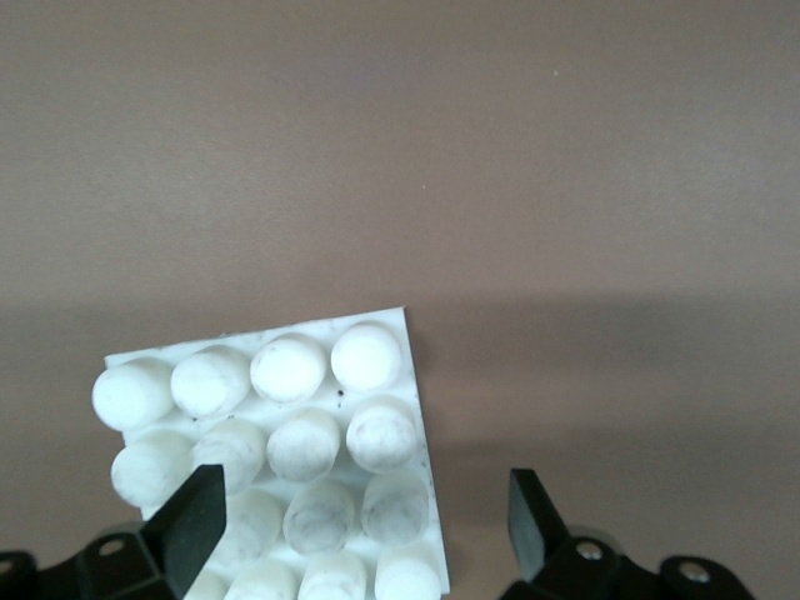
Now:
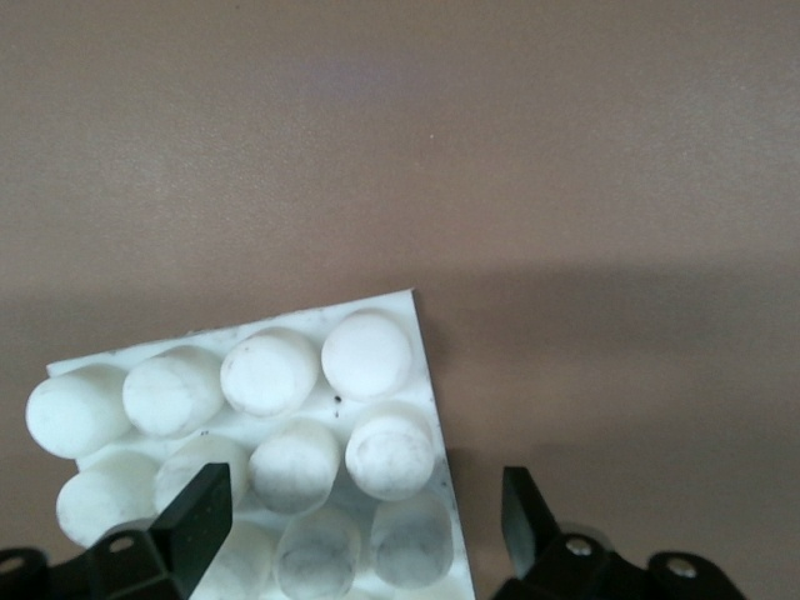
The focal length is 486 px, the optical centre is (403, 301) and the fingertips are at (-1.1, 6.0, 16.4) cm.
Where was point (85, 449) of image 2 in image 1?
[138, 424]
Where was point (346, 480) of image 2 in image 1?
[345, 457]
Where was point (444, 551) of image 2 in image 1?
[421, 516]
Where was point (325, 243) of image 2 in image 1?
[336, 267]
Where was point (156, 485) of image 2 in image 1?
[194, 455]
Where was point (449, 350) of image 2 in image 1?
[431, 357]
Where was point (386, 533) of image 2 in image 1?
[376, 499]
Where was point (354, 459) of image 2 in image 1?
[353, 438]
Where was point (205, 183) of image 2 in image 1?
[242, 215]
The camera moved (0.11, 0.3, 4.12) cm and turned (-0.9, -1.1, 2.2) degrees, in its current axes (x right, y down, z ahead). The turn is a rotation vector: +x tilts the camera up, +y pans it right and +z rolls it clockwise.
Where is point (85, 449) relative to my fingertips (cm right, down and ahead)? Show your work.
Match in image 1: (138, 424)
Lens distortion: small
Corrected for the turn = (138, 424) rotated by (0.9, 1.1, -2.2) degrees = (156, 424)
Shift in x = 156 - 85 = 71 px
Pixels from centre = 156 - 403 = -247 px
Depth = (focal length × move right - pixels from centre × move ahead) / shift = (486 × 0.11 - (-247) × 4.12) / 71 = (53.46 - (-1017.64)) / 71 = 1071.1 / 71 = 15.1 cm
Right of the camera = (x - centre x) × depth / focal length = (85 - 403) × 15.1 / 486 = -9.9 cm
Down from the camera = (y - centre y) × depth / focal length = (449 - 301) × 15.1 / 486 = 4.6 cm
Offset = (right, down, depth) - fingertips = (-9.9, 4.6, 15.1) - (-1.1, 6.0, 16.4) = (-8.8, -1.4, -1.3) cm
Would closing now pinch that exact spot? no
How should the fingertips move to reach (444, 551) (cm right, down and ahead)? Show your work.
Match in image 1: (421, 516)
Lens distortion: small
Corrected for the turn = (421, 516) rotated by (0.9, 1.1, -2.2) degrees = (438, 506)
Shift in y = 506 - 551 = -45 px
Pixels from centre = 506 - 301 = 205 px
Depth = (focal length × move down - pixels from centre × move ahead) / shift = (486 × 0.3 - 205 × 4.12) / (-45) = (145.8 - 844.6) / (-45) = -698.8 / (-45) = 15.5 cm
Right of the camera = (x - centre x) × depth / focal length = (444 - 403) × 15.5 / 486 = 1.3 cm
Down from the camera = (y - centre y) × depth / focal length = (551 - 301) × 15.5 / 486 = 8.0 cm
Offset = (right, down, depth) - fingertips = (1.3, 8.0, 15.5) - (-1.1, 6.0, 16.4) = (2.4, 2.0, -0.9) cm
Would closing now pinch that exact spot? no
